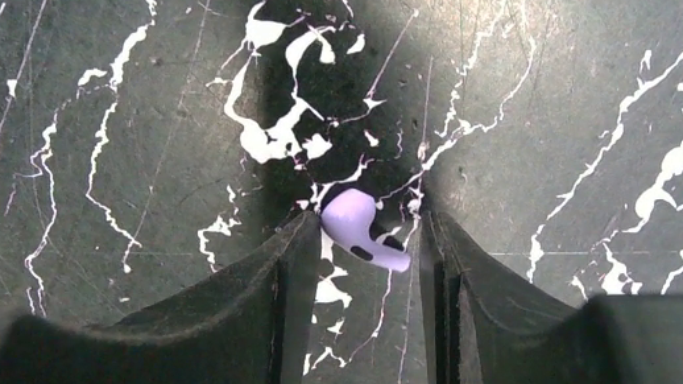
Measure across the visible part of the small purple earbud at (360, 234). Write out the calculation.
True span ~ 2.7 cm
Endpoints: (336, 196), (381, 267)
Span in the image = sqrt((381 - 336)**2 + (267 - 196)**2) = 84 px
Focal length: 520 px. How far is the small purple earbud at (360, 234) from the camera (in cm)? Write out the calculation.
Distance from the camera = focal length * true span / span in the image = 520 * 2.7 / 84 = 16.7 cm
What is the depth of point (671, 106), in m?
0.15
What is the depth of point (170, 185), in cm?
14.7
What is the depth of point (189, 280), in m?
0.16
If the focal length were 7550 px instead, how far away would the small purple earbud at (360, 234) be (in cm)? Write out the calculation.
Distance from the camera = focal length * true span / span in the image = 7550 * 2.7 / 84 = 242.7 cm
